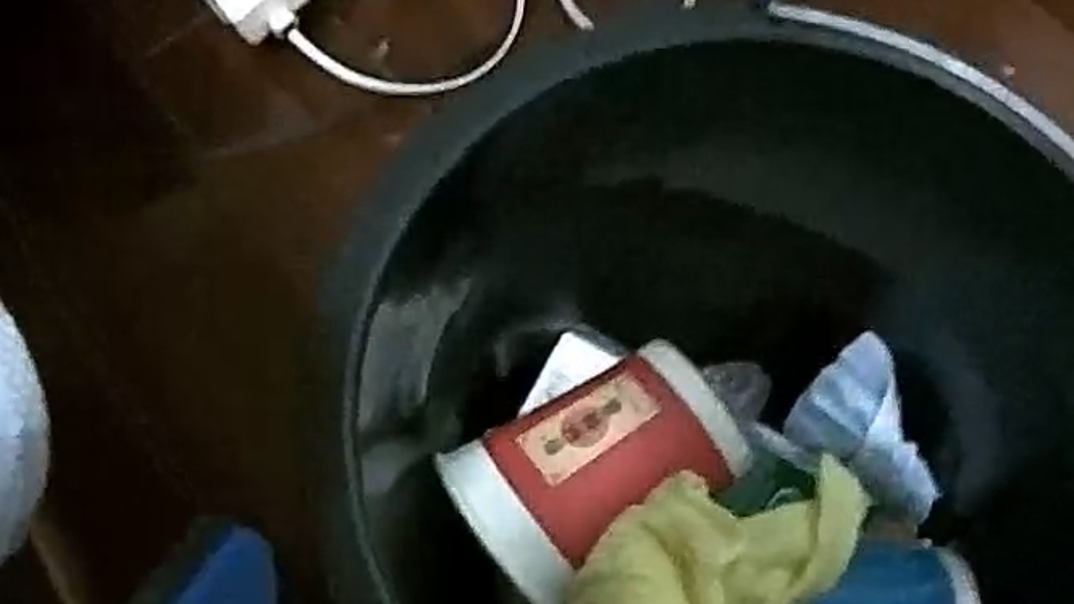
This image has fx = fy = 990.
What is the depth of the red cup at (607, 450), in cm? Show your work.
True size: about 8.2 cm
Endpoints: (485, 544), (702, 379)
Size in pixels = sqrt((702 - 485)^2 + (544 - 379)^2) = 273 px
Depth = focal length * true size / size in pixels = 990 * 8.2 / 273 = 29.7 cm
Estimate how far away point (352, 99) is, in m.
0.559
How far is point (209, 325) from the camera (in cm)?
48.1
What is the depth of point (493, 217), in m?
0.296
